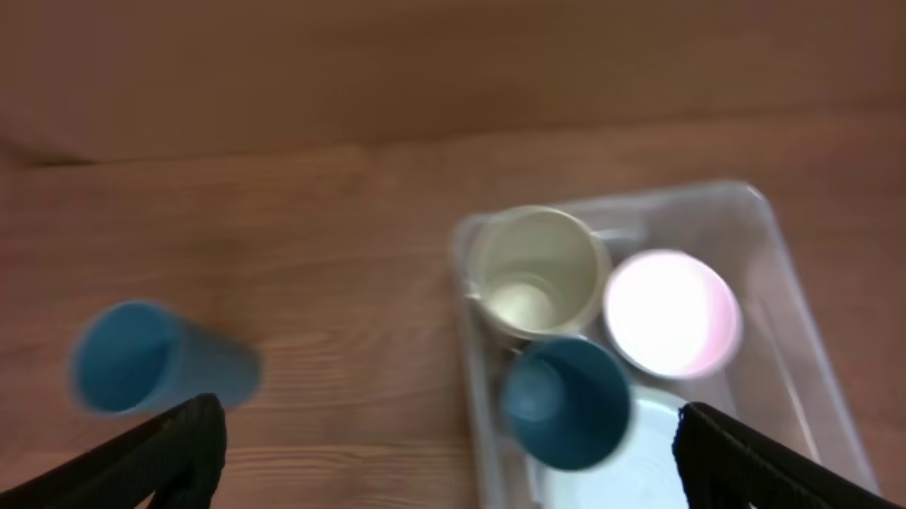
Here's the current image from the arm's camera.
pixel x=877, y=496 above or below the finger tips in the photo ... Below
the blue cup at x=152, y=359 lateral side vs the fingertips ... Left
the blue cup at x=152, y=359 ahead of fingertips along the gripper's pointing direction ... 26.9 cm
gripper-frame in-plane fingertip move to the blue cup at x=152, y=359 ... Left by 28.4 cm / down by 20.3 cm
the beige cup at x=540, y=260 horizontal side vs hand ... Right
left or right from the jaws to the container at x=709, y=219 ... Right
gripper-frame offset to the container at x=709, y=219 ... Right by 23.6 cm / down by 8.4 cm / forward by 32.6 cm
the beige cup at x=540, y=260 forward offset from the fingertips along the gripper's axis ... 30.5 cm
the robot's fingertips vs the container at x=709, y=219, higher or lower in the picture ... Lower
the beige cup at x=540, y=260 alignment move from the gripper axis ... Right by 7.7 cm / down by 11.7 cm
